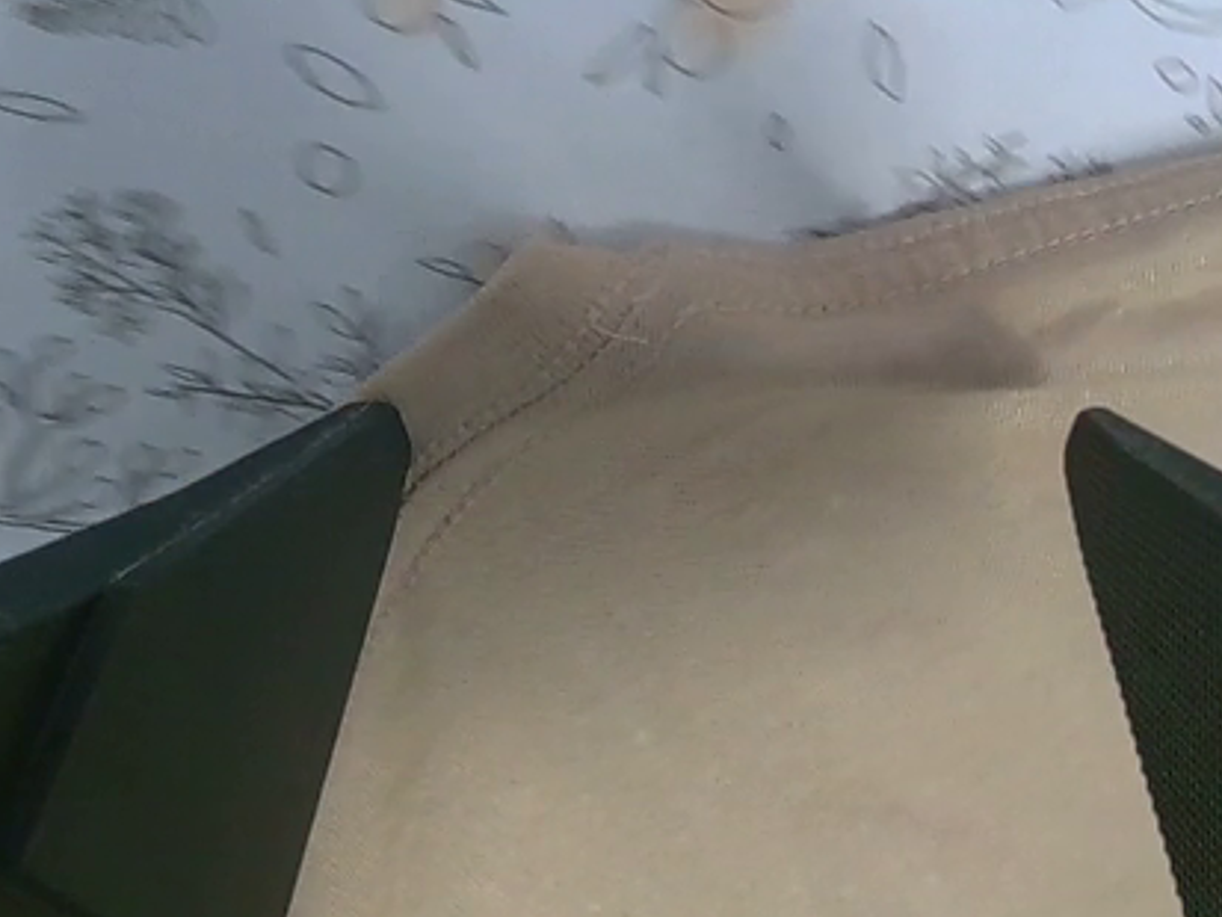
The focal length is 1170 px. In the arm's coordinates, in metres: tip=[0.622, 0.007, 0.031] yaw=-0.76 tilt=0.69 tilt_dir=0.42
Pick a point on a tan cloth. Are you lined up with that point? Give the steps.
Tan cloth: pixel (735, 696)
Spot straight below the gripper: (698, 401)
Error right in the picture ≈ 0.006 m
Error up in the picture ≈ -0.048 m
Picture right, in the arm's axes = (cos(yaw), sin(yaw)) = (cos(-0.76), sin(-0.76)) = (0.725, -0.689)
Picture up, in the arm's axes = (-sin(yaw), cos(yaw)) = (0.689, 0.725)
Move = error right * picture right + error up * picture up = 0.006 * (0.725, -0.689) + (-0.048) * (0.689, 0.725) = (-0.029, -0.039) m
Target = tip + move = (0.622, 0.007) + (-0.029, -0.039) = (0.593, -0.032) m
Distance to move = sqrt((-0.029)^2 + (-0.039)^2) = 0.049 m
Lined up (within 0.02 m)? 0.049 >= 0.02, so no
